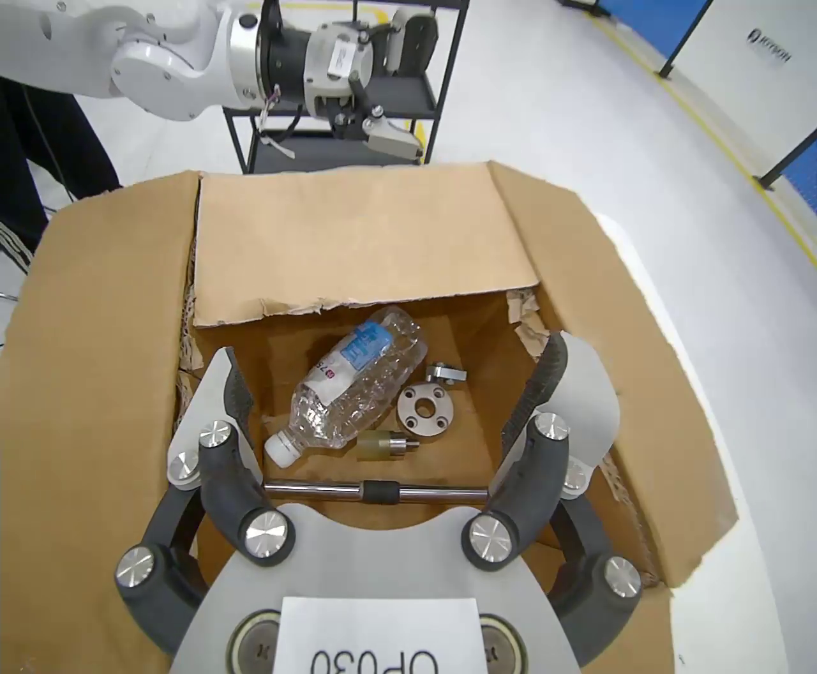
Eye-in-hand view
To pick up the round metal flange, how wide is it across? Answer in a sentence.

My estimate is 5.9 cm.

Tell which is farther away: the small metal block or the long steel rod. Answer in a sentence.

It would be the small metal block.

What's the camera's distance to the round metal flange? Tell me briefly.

Maybe 31.8 cm.

